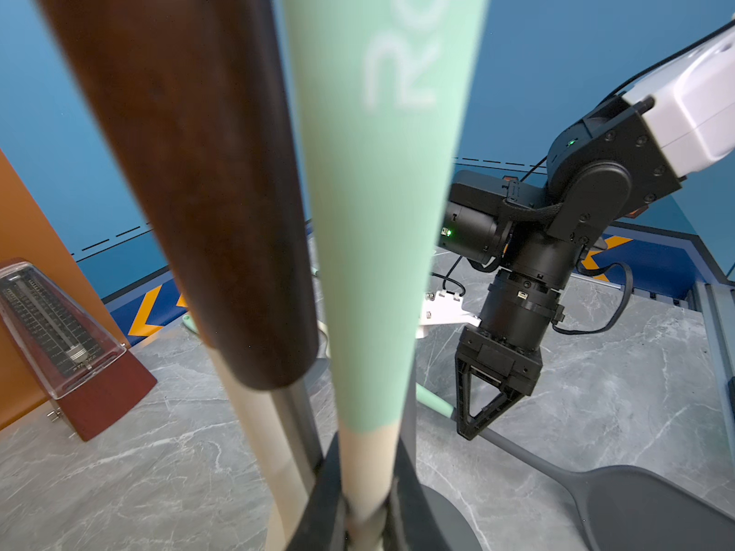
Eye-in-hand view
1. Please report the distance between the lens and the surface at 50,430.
39.0 centimeters
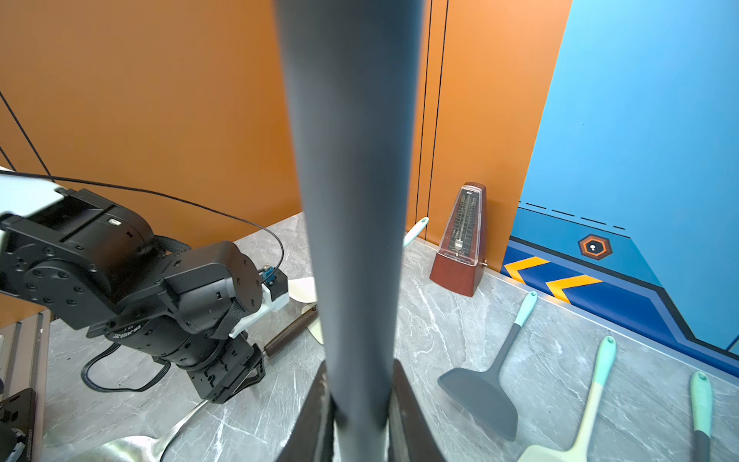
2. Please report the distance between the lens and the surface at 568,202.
47.7 centimeters
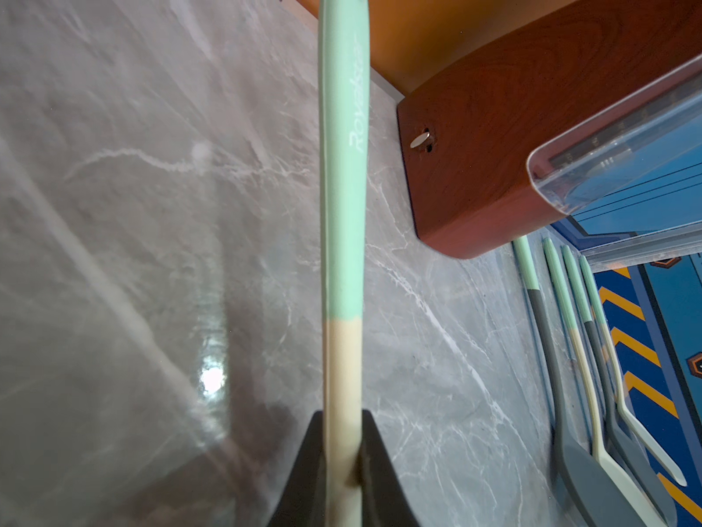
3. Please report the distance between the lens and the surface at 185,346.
8.7 centimeters
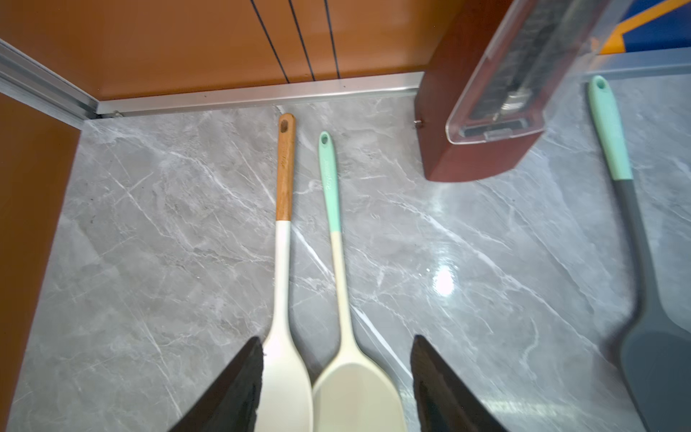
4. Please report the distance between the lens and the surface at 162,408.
25.6 centimeters
